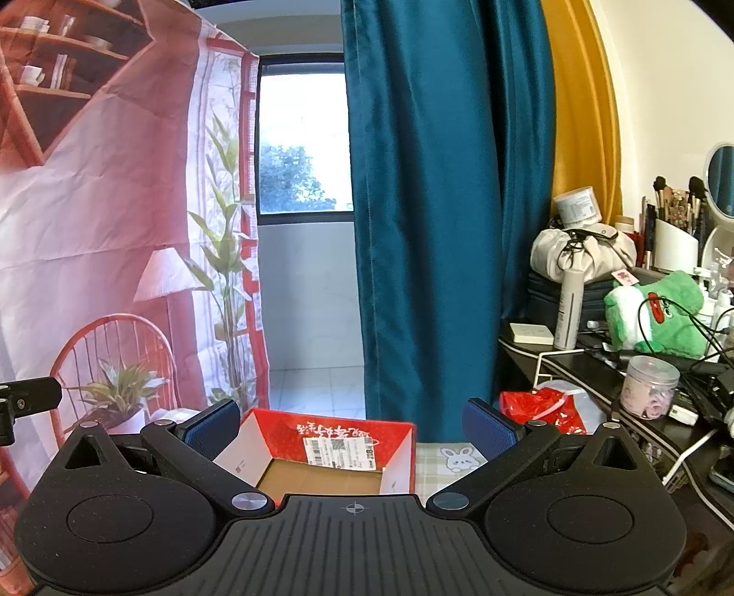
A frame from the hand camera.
Seen from the camera, the surface at x=391, y=236 lies at a depth of 63 centimetres.
Comparing the surface at x=129, y=520 and the surface at x=477, y=363, the more distant object is the surface at x=477, y=363.
From the lens, the surface at x=133, y=258 is about 67 centimetres away.
Relative to the camera, the surface at x=327, y=465 sits at a depth of 61 centimetres.
The surface at x=327, y=465 lies at a distance from the surface at x=366, y=44 of about 84 centimetres.
As far as I can tell, the surface at x=366, y=44 is 53 centimetres from the camera.
The z-distance from the camera to the surface at x=429, y=308 is 64 centimetres.
A string stretched from the surface at x=129, y=520 to the surface at x=133, y=258 would measure 80 centimetres.
